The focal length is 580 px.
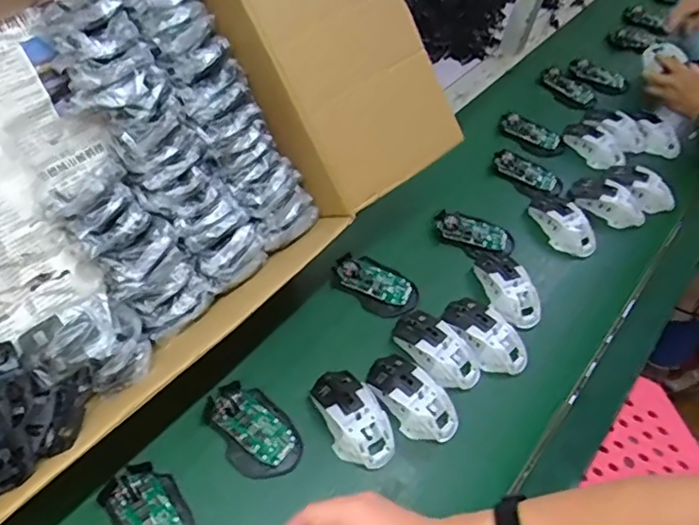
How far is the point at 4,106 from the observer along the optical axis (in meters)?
0.527

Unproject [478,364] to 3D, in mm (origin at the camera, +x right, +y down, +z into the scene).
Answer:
(156, 123, 704)

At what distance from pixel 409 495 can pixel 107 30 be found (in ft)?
1.802

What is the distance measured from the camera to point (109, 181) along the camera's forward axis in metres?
0.539

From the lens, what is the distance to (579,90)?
107.0 cm

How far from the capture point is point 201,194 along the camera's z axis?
1.946 ft

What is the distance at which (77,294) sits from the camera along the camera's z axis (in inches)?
22.15

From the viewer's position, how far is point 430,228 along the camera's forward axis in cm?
84.4

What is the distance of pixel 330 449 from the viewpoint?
63.2cm

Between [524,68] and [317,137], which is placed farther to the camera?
[524,68]

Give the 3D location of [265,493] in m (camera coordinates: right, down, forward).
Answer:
(-0.086, 0.237, 0.599)

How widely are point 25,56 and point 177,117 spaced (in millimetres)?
139

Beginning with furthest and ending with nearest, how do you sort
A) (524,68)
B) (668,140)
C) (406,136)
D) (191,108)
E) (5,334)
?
(524,68) > (668,140) > (406,136) > (191,108) > (5,334)

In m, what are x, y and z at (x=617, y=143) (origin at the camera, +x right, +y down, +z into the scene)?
(0.447, -0.197, 0.973)

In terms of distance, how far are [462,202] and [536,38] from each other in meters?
0.511

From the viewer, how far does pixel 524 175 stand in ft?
3.042

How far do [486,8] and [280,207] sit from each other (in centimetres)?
80.9

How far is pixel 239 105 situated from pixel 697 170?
0.748 m

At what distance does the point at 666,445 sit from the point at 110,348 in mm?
902

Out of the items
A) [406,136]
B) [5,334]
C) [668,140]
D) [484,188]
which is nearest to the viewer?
[5,334]

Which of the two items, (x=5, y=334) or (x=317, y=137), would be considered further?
(x=317, y=137)

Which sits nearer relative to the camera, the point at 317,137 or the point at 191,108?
the point at 191,108

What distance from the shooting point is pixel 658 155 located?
976 millimetres
